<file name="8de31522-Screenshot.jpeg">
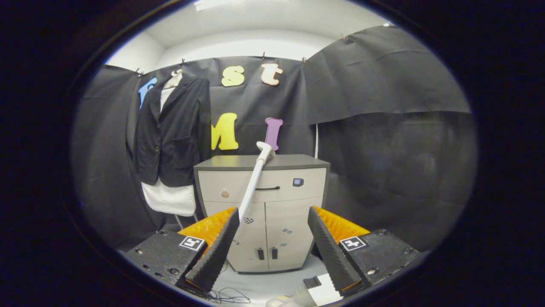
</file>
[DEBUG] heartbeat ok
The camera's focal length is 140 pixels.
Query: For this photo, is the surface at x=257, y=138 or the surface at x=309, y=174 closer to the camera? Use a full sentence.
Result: Looking at the surface at x=257, y=138 and the surface at x=309, y=174, the camera sits closer to the surface at x=309, y=174.
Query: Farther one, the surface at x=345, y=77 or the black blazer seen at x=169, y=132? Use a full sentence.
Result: From the camera's viewpoint, the farther of the surface at x=345, y=77 and the black blazer seen at x=169, y=132 is the surface at x=345, y=77.
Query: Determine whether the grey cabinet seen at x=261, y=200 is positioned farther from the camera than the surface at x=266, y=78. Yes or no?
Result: No.
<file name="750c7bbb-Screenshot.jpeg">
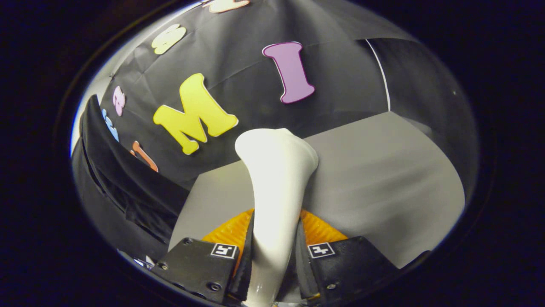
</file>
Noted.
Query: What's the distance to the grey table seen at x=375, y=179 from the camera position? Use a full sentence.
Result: The distance from the camera to the grey table seen at x=375, y=179 is 12.4 cm.
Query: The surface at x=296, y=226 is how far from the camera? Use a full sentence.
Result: Along the camera's viewing axis, the surface at x=296, y=226 is 10.4 cm out.
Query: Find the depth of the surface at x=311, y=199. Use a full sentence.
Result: The range from the camera to the surface at x=311, y=199 is 15.0 cm.
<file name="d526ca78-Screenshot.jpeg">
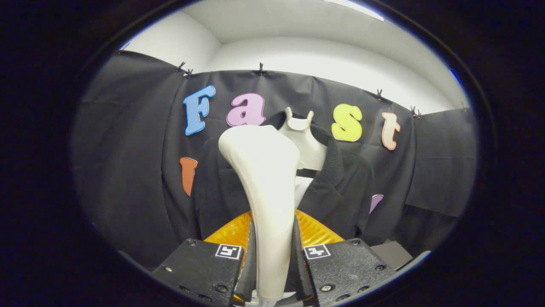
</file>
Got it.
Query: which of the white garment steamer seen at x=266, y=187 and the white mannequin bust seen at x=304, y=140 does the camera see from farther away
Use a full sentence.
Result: Of the white garment steamer seen at x=266, y=187 and the white mannequin bust seen at x=304, y=140, the more remote from the camera is the white mannequin bust.
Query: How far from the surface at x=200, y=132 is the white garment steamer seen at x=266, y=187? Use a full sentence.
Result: The distance from the white garment steamer seen at x=266, y=187 to the surface at x=200, y=132 is 78.7 cm.
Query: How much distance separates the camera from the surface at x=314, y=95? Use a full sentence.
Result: Along the camera's viewing axis, the surface at x=314, y=95 is 70.9 cm out.
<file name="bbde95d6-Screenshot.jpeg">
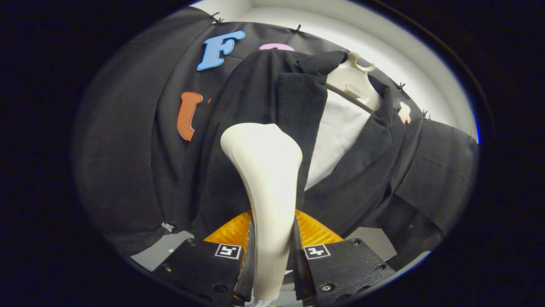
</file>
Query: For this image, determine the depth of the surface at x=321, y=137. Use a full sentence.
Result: Along the camera's viewing axis, the surface at x=321, y=137 is 19.7 cm out.
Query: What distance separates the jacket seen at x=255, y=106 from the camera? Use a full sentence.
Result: Seen from the camera, the jacket seen at x=255, y=106 lies at a depth of 17.3 cm.
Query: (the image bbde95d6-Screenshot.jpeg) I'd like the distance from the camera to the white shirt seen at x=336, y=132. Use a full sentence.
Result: The white shirt seen at x=336, y=132 is at a depth of 19.5 cm.
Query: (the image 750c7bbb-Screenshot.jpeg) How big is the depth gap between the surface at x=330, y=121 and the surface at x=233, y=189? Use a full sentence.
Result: The depth of the surface at x=330, y=121 minus the depth of the surface at x=233, y=189 comes out to 36.1 cm.
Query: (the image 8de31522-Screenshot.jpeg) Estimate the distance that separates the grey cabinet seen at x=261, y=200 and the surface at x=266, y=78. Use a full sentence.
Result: The surface at x=266, y=78 lies at a distance from the grey cabinet seen at x=261, y=200 of about 107.3 cm.
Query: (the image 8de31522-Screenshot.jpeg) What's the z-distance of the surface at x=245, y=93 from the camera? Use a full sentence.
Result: From where the picture was taken, the surface at x=245, y=93 is about 100.0 cm away.
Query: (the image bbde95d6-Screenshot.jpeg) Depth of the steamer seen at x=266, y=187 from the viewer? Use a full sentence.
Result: The camera's distance to the steamer seen at x=266, y=187 comes out to 11.1 cm.
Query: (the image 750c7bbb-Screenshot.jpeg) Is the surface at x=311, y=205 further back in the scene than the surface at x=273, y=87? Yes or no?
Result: No.
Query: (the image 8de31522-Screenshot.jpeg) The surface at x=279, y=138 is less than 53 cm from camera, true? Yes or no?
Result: No.
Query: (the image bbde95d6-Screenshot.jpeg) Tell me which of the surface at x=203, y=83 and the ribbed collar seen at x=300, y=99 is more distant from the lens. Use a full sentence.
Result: Comparing how far the surface at x=203, y=83 and the ribbed collar seen at x=300, y=99 are from the camera, the farther is the surface at x=203, y=83.
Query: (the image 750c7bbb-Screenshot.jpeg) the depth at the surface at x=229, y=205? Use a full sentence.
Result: The distance from the camera to the surface at x=229, y=205 is 20.2 cm.
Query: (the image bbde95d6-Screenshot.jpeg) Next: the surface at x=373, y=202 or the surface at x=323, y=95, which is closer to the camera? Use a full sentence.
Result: The nearer to the camera, of the surface at x=373, y=202 and the surface at x=323, y=95, is the surface at x=323, y=95.
